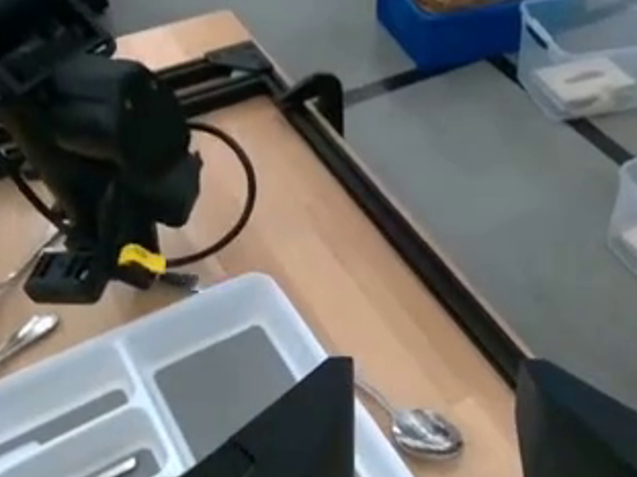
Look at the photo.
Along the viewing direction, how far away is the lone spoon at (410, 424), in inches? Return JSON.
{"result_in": 19.2}
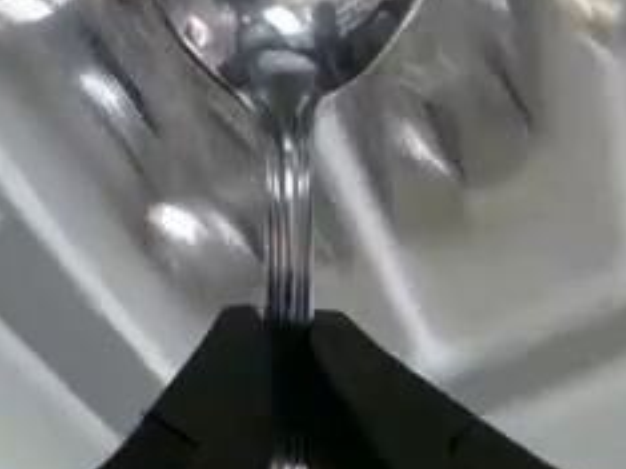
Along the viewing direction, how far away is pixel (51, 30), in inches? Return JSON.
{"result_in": 7.3}
